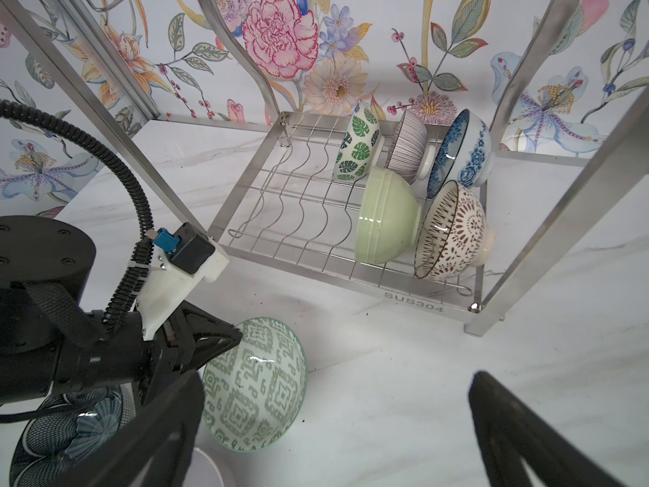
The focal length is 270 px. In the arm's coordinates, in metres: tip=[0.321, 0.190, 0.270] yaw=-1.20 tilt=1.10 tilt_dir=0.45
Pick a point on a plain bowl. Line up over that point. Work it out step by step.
Plain bowl: pixel (388, 220)
Where the gripper would land: (365, 422)
Gap right in the image ≈ 0.042 m
Gap up in the image ≈ 0.163 m
Image right, in the arm's axes = (cos(yaw), sin(yaw)) = (cos(-1.20), sin(-1.20)) = (0.362, -0.932)
Image up, in the arm's axes = (-sin(yaw), cos(yaw)) = (0.932, 0.362)
Move = gap right × image right + gap up × image up = 0.042 × (0.362, -0.932) + 0.163 × (0.932, 0.362) = (0.167, 0.020) m
New position = tip + move = (0.321, 0.190) + (0.167, 0.020) = (0.488, 0.210) m
Distance to move = √(0.167² + 0.020²) = 0.168 m
Lined up already (within 0.02 m)? 0.168 ≥ 0.02, so no
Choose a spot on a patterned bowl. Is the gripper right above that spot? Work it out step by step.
Patterned bowl: pixel (256, 378)
Where the gripper would land: (365, 422)
Gap right in the image ≈ -0.125 m
Gap up in the image ≈ 0.042 m
Image right, in the arm's axes = (cos(yaw), sin(yaw)) = (cos(-1.20), sin(-1.20)) = (0.362, -0.932)
Image up, in the arm's axes = (-sin(yaw), cos(yaw)) = (0.932, 0.362)
Move = gap right × image right + gap up × image up = -0.125 × (0.362, -0.932) + 0.042 × (0.932, 0.362) = (-0.006, 0.132) m
New position = tip + move = (0.321, 0.190) + (-0.006, 0.132) = (0.315, 0.322) m
Distance to move = √((-0.006)² + 0.132²) = 0.132 m
Lined up (within 0.02 m)? 0.132 ≥ 0.02, so no
